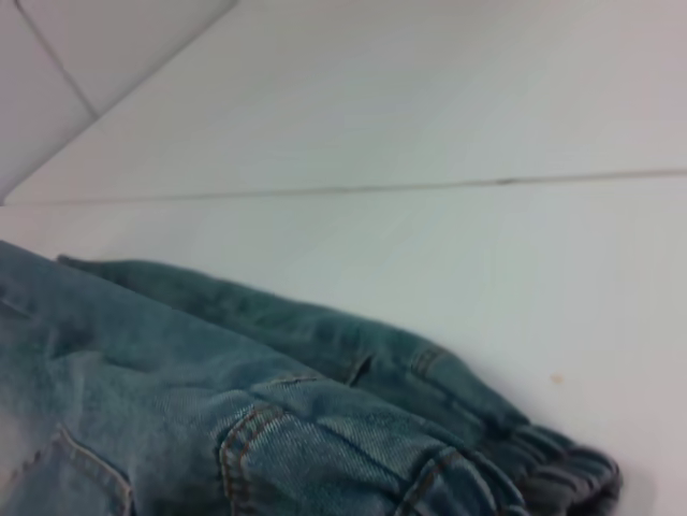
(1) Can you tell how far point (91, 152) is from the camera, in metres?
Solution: Roughly 0.902 metres
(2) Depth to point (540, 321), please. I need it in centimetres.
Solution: Roughly 30.9 centimetres
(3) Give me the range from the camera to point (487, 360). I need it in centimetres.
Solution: Roughly 30.4 centimetres
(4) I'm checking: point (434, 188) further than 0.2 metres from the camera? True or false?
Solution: True
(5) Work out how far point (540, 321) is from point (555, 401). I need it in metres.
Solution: Roughly 0.048 metres
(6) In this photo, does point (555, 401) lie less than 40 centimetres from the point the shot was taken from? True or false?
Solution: True
